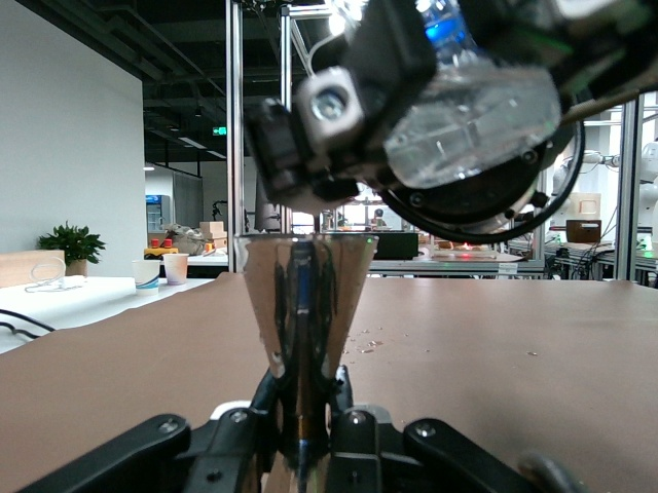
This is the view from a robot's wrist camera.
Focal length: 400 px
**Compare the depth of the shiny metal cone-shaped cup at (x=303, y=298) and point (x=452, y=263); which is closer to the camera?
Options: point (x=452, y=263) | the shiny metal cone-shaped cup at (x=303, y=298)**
the shiny metal cone-shaped cup at (x=303, y=298)

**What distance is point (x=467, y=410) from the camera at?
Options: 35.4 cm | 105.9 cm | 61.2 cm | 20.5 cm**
35.4 cm

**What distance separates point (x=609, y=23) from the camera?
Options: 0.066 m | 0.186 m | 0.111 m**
0.186 m

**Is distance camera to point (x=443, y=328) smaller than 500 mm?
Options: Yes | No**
No

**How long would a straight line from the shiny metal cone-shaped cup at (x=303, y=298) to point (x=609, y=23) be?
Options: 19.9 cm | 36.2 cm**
19.9 cm

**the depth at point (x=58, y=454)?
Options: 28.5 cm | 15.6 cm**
28.5 cm

